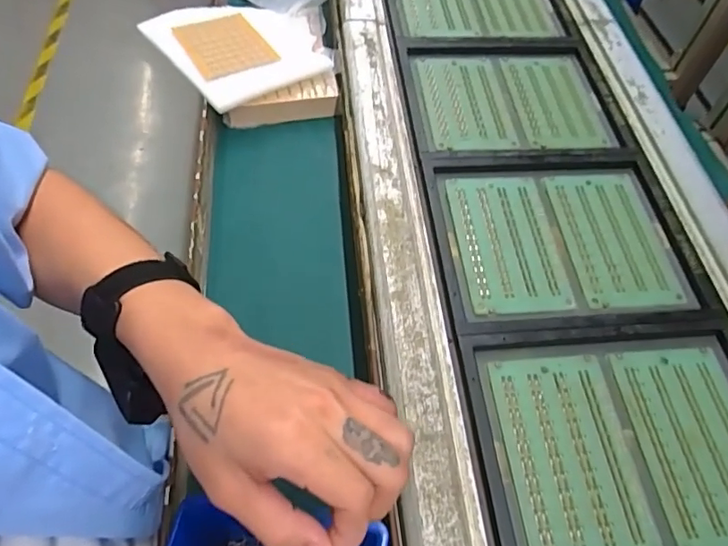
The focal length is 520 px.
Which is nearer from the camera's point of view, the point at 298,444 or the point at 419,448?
the point at 298,444

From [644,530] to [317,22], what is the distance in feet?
2.018

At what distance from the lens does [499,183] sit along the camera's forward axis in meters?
0.485

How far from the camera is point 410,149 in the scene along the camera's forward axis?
0.495m

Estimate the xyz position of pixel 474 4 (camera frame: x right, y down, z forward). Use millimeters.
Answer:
(136, -330, 642)

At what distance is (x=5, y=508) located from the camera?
8.90 inches

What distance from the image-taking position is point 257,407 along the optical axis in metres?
0.244

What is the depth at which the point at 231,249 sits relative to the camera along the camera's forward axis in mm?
553

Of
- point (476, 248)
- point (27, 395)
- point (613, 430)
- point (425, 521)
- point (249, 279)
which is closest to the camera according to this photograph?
point (27, 395)

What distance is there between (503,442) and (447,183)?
232mm

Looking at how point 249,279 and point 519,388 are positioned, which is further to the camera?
point 249,279

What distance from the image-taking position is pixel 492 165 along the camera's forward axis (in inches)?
19.43

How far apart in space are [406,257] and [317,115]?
25.0cm

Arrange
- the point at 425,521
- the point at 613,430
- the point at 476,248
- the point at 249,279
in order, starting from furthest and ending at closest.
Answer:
the point at 249,279 > the point at 476,248 > the point at 613,430 > the point at 425,521

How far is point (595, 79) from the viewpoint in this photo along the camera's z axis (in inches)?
22.40

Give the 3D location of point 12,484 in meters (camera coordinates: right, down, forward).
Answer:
(-0.147, 0.088, 0.222)

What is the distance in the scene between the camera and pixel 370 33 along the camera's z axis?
0.581 metres

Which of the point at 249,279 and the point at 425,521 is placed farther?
the point at 249,279

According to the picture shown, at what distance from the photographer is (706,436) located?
368 millimetres

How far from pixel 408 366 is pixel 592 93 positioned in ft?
1.265

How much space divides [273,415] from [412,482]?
13.7cm

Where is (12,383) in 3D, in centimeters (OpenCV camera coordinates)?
(-14.2, 4.5, 21.5)

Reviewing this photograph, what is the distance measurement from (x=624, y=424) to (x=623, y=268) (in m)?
0.136
